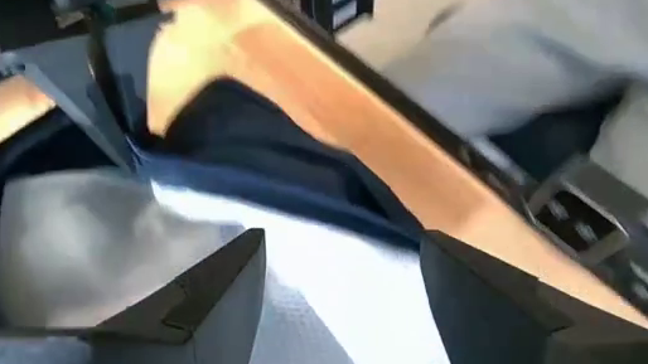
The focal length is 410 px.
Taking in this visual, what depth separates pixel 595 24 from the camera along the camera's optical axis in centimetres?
48.4

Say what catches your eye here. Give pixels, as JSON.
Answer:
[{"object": "white mesh pouch", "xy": [314, 309]}]

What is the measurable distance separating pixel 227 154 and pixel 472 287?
15.6cm

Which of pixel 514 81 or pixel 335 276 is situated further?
pixel 514 81

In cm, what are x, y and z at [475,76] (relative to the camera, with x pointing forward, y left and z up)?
(53.3, -19.7, 13.8)

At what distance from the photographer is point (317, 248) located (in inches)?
10.62

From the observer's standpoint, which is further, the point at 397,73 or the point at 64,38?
the point at 397,73

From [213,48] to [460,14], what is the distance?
37.4 cm

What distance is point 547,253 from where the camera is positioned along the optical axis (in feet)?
0.847

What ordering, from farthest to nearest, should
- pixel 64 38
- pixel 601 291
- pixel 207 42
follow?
pixel 207 42 → pixel 601 291 → pixel 64 38

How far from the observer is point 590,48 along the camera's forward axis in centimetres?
48.9

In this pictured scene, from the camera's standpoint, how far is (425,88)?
1.775 feet

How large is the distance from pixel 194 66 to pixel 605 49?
466 mm

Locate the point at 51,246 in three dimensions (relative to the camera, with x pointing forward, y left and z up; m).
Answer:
(0.247, 0.170, -0.040)

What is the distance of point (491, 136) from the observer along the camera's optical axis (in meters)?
0.593

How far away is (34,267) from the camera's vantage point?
24.1 centimetres

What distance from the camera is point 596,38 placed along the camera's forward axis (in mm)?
484

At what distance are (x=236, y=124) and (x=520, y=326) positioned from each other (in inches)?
7.11
